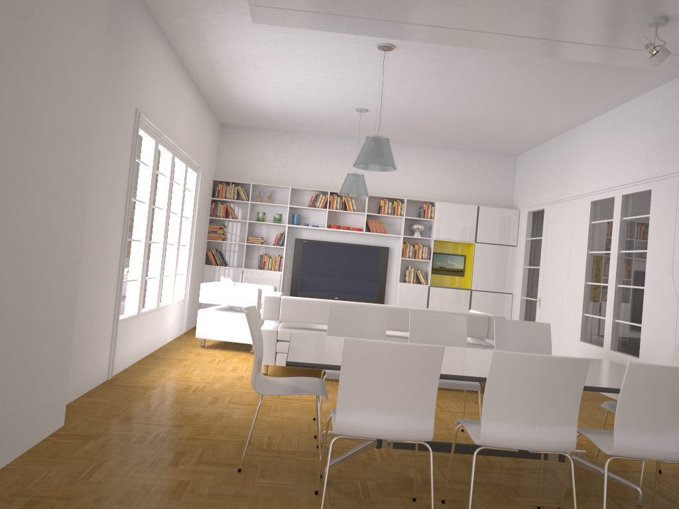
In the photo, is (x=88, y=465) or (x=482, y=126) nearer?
(x=88, y=465)

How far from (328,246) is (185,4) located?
18.1 feet

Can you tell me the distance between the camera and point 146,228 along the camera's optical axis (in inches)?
246

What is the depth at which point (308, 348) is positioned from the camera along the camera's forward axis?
11.9ft

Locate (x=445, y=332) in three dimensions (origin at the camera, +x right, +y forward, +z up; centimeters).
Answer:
(86, 477, -73)

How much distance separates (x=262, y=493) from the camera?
3143 mm

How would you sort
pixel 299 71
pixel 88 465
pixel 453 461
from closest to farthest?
pixel 88 465 → pixel 453 461 → pixel 299 71

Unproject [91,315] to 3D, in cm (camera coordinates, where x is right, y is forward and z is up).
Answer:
(-203, 482, -60)

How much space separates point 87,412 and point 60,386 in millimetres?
564

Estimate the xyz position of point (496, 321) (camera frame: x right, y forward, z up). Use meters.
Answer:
(1.29, 4.82, -0.65)

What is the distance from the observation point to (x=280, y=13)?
16.4ft

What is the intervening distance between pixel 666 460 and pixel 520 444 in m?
0.78

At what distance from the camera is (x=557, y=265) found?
8555 millimetres

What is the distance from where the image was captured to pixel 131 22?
5.12m

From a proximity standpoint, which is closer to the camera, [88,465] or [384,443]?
[88,465]

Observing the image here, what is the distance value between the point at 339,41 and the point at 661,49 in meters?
2.94

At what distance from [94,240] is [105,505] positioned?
244cm

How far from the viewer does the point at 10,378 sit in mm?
3155

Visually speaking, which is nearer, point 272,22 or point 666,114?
point 272,22

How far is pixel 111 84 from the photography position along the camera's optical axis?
4.78 m

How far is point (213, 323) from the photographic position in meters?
7.55

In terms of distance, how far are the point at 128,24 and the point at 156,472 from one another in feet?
12.2

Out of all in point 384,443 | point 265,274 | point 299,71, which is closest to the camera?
point 384,443
